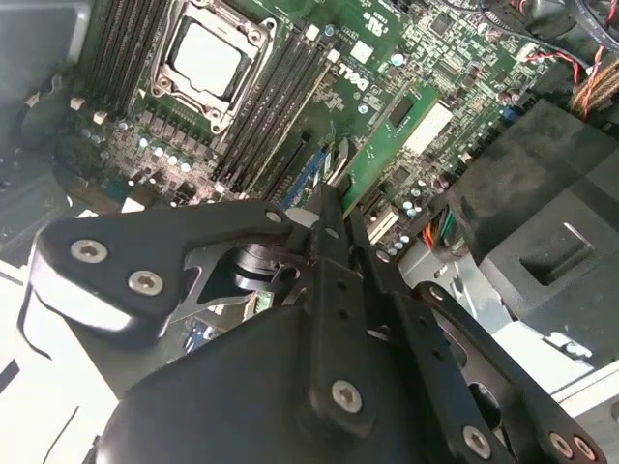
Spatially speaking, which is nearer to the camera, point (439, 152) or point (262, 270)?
point (262, 270)

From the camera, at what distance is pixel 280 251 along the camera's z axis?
11.9 cm

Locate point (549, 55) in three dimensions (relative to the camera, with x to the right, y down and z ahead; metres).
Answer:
(0.174, -0.125, 0.272)

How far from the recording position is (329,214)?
0.464ft

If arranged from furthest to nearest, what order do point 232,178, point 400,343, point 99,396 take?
point 232,178 > point 400,343 > point 99,396

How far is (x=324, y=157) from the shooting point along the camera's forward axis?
12.16 inches

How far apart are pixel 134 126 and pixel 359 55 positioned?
200 millimetres

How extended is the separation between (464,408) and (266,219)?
0.07 m

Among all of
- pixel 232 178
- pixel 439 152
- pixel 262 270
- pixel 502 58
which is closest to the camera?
pixel 262 270

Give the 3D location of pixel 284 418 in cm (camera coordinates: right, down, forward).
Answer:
(-0.4, 3.2, 6.5)

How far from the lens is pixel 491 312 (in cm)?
23.9

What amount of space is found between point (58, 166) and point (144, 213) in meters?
0.33

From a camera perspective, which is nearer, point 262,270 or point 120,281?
point 120,281

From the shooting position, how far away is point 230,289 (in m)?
0.11

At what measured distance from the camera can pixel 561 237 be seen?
20.5 cm

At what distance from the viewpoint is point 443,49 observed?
0.28 metres

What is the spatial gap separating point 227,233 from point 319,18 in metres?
0.23

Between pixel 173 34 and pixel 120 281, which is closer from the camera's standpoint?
pixel 120 281

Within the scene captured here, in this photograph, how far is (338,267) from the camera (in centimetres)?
10.5

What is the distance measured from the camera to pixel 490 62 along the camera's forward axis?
28.0 cm

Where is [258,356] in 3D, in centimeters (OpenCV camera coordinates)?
(-1.0, 2.5, 7.4)

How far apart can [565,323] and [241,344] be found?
8.34 inches

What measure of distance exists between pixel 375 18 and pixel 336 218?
20.2cm
